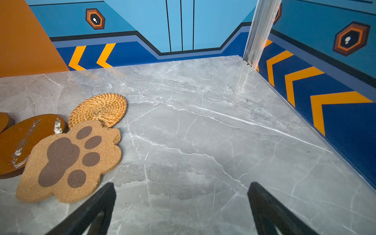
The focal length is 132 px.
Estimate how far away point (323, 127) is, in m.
0.270
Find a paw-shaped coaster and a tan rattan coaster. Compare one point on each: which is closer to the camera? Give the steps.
Paw-shaped coaster: pixel (69, 160), depth: about 18.9 cm
Tan rattan coaster: pixel (99, 110), depth: about 26.5 cm
Depths: 18.9 < 26.5
Closer: paw-shaped coaster
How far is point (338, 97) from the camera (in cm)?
24.0
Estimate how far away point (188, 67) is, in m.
0.384
